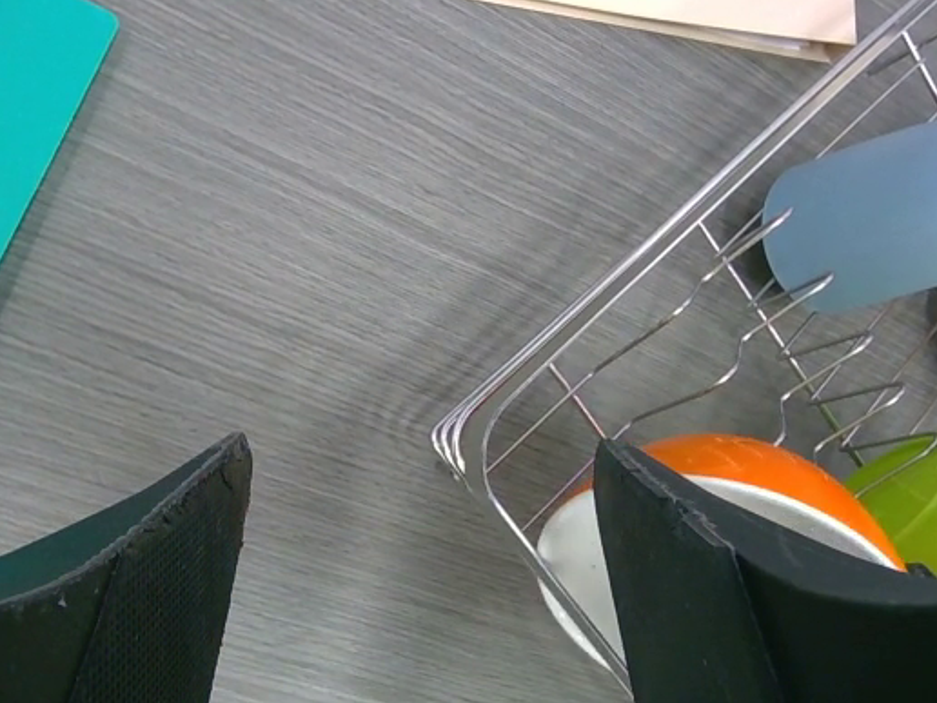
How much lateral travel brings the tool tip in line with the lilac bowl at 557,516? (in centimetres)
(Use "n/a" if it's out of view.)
n/a
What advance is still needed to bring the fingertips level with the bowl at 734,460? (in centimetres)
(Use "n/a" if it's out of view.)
2.8 centimeters
